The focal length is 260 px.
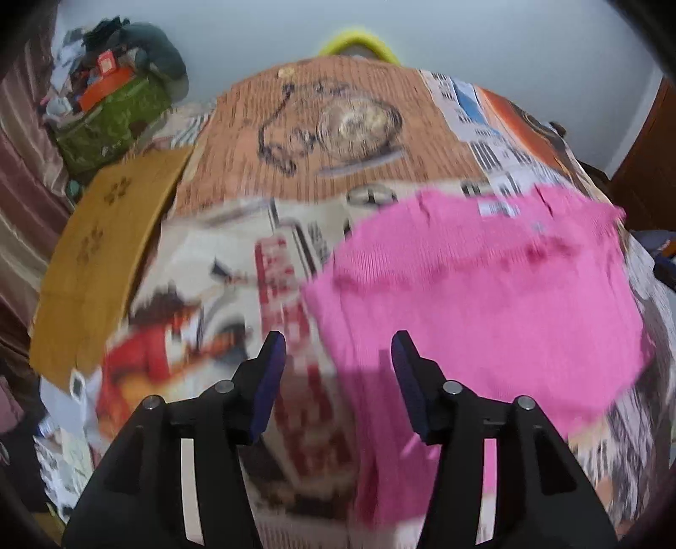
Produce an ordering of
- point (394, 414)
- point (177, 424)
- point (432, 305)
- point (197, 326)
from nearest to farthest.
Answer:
point (177, 424)
point (394, 414)
point (432, 305)
point (197, 326)

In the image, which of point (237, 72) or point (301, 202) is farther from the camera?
point (237, 72)

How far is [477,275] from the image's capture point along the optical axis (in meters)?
0.181

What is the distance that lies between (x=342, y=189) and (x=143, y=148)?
0.605 metres

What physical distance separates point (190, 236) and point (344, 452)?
268 mm

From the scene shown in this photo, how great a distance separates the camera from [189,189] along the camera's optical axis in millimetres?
298

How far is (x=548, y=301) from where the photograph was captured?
0.150 m

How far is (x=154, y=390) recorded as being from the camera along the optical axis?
0.487 feet

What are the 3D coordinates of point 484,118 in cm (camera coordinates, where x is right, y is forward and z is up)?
(28.4, 38.4, 30.1)

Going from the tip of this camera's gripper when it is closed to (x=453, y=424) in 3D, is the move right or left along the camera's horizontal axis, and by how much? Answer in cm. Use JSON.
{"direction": "right", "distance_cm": 3.4}

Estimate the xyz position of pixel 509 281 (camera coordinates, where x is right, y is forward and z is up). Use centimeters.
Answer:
(13.0, 16.9, -0.6)

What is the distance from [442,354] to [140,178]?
1.912 feet

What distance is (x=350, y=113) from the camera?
361 millimetres

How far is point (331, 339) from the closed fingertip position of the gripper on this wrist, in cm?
3.5

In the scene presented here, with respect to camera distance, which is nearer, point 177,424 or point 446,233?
point 177,424

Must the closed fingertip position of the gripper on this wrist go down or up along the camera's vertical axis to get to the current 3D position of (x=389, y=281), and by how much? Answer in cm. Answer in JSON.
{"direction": "up", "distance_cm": 2.8}

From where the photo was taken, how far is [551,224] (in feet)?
0.699

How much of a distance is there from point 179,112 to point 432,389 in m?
0.894

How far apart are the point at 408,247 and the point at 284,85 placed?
390 mm

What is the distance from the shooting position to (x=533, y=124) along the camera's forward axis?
1.247ft

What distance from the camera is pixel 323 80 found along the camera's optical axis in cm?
38.0

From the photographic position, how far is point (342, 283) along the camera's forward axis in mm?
207

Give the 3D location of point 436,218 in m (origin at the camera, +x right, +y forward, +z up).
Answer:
(0.091, 0.228, 0.051)

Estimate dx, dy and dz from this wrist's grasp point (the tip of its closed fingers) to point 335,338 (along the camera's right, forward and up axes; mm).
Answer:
(-2, 32, -7)

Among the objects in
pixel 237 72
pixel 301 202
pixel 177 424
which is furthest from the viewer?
pixel 237 72

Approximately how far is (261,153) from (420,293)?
0.296 metres
